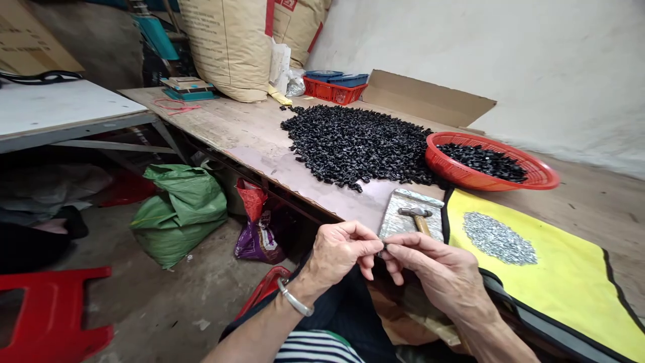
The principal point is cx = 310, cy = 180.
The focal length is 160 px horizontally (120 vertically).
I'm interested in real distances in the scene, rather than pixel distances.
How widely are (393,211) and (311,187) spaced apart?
19.1 cm

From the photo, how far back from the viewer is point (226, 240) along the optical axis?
36.80 inches

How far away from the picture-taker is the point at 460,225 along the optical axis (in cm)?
34.3

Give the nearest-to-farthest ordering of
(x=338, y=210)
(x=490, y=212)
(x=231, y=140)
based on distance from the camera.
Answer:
(x=338, y=210), (x=490, y=212), (x=231, y=140)

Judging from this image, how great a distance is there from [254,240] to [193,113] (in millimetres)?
770

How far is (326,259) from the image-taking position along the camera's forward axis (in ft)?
0.59

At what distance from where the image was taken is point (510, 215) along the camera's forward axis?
1.274 feet

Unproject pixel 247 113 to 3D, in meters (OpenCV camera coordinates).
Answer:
(-0.267, -0.377, 0.674)

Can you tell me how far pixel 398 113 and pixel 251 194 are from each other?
3.153 ft

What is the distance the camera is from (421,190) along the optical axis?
1.399ft

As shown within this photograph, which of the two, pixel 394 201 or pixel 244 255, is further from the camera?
pixel 244 255

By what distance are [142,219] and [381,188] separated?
112.9 cm

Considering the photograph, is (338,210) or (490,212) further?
(490,212)

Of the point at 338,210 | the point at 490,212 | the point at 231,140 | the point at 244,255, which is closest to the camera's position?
the point at 338,210

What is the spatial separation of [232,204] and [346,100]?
0.99 m

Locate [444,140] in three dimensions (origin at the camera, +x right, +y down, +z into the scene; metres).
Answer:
(0.447, -0.177, 0.530)

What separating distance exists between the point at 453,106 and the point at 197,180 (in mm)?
1252

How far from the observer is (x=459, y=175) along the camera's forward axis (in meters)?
0.40

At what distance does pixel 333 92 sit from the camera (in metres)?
0.85

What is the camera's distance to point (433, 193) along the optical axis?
42.2 cm

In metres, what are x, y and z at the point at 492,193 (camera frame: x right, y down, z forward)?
(0.546, 0.052, 0.477)

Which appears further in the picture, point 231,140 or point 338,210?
point 231,140

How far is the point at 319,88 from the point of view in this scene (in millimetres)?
869
